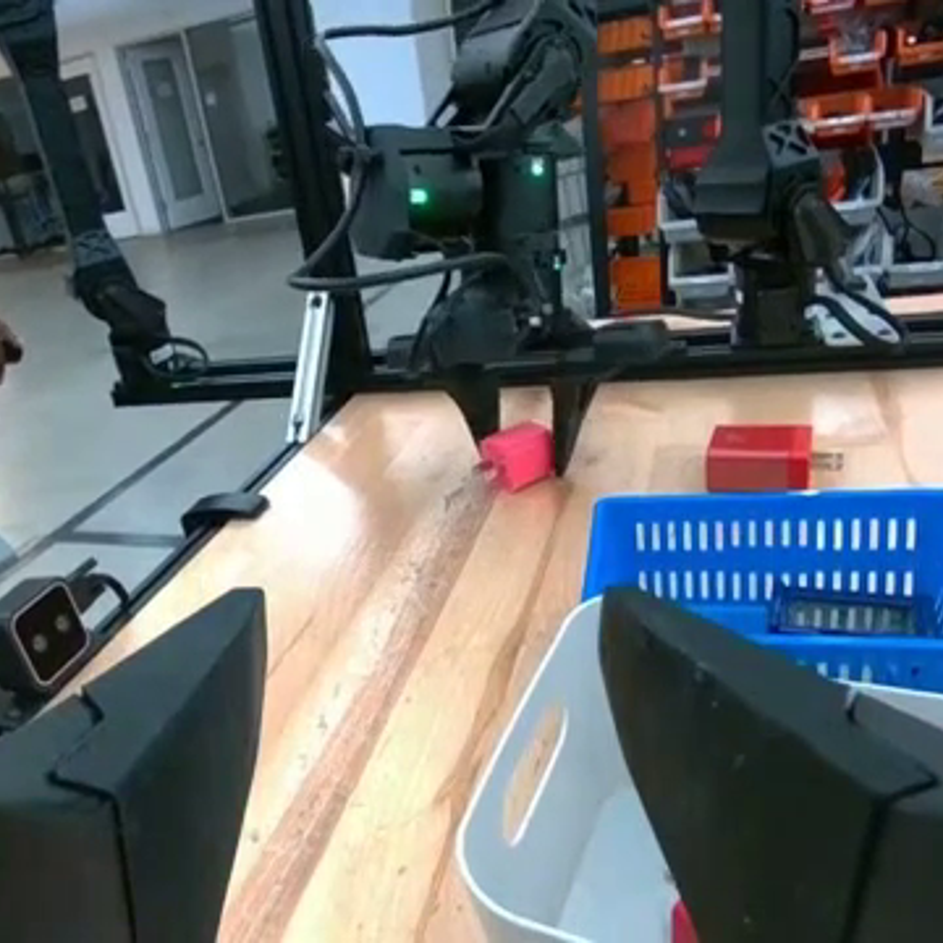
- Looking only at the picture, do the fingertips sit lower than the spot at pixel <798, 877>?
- No
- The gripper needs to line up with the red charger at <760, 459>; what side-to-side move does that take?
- 22.0 cm to the right
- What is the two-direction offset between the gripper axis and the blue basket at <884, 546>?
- 21.9 cm to the right / 9.9 cm down
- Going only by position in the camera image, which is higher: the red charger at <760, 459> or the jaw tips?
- The red charger at <760, 459>
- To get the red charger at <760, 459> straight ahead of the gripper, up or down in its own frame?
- Down
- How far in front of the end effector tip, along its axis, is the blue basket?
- Roughly 23.1 cm
